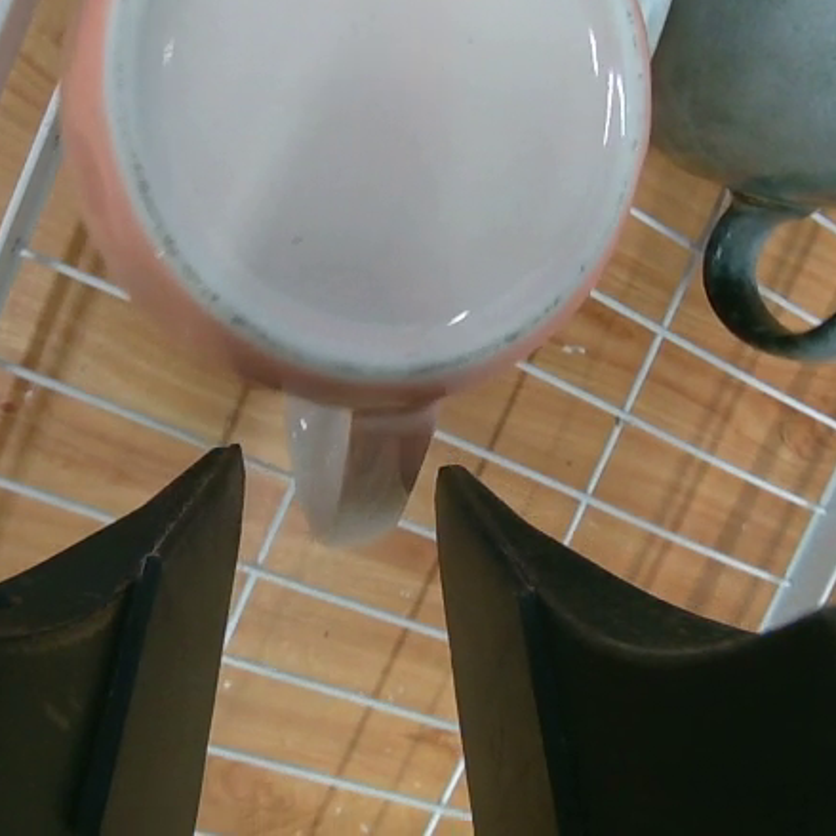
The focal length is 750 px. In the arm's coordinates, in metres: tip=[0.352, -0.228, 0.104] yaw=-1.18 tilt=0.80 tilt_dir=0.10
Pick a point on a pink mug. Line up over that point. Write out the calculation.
Pink mug: pixel (368, 132)
Going straight down, the gripper lands at: (337, 478)
Error right in the image ≈ -0.010 m, ignoring height (the point only appears right of the landing spot because of the viewpoint)
Error up in the image ≈ 0.056 m
Image right, in the arm's axes = (cos(yaw), sin(yaw)) = (cos(-1.18), sin(-1.18)) = (0.381, -0.925)
Image up, in the arm's axes = (-sin(yaw), cos(yaw)) = (0.925, 0.381)
Move = error right * image right + error up * image up = -0.010 * (0.381, -0.925) + 0.056 * (0.925, 0.381) = (0.048, 0.031) m
New position = tip + move = (0.352, -0.228) + (0.048, 0.031) = (0.400, -0.197) m
Distance to move = sqrt(0.048^2 + 0.031^2) = 0.057 m
Lined up before the move (within 0.02 m)? 0.057 >= 0.02, so no
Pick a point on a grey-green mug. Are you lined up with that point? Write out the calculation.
Grey-green mug: pixel (806, 56)
Going straight down, the gripper lands at: (337, 478)
Error right in the image ≈ 0.080 m
Error up in the image ≈ 0.082 m
Image right, in the arm's axes = (cos(yaw), sin(yaw)) = (cos(-1.18), sin(-1.18)) = (0.381, -0.925)
Image up, in the arm's axes = (-sin(yaw), cos(yaw)) = (0.925, 0.381)
Move = error right * image right + error up * image up = 0.080 * (0.381, -0.925) + 0.082 * (0.925, 0.381) = (0.106, -0.043) m
New position = tip + move = (0.352, -0.228) + (0.106, -0.043) = (0.458, -0.271) m
Distance to move = sqrt(0.106^2 + (-0.043)^2) = 0.114 m
Lined up (within 0.02 m)? 0.114 >= 0.02, so no
